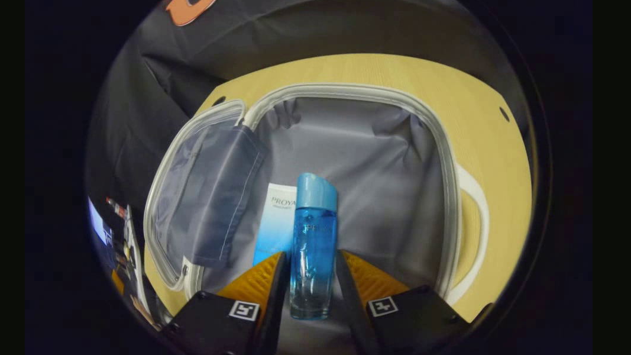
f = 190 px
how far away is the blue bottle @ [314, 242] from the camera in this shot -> 14.7 centimetres.
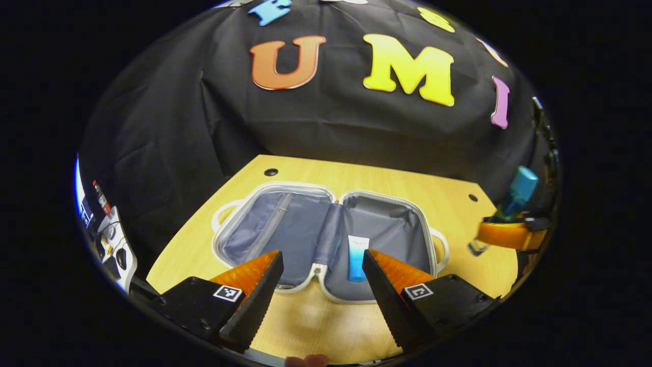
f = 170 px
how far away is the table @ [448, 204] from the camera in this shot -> 43.8 centimetres.
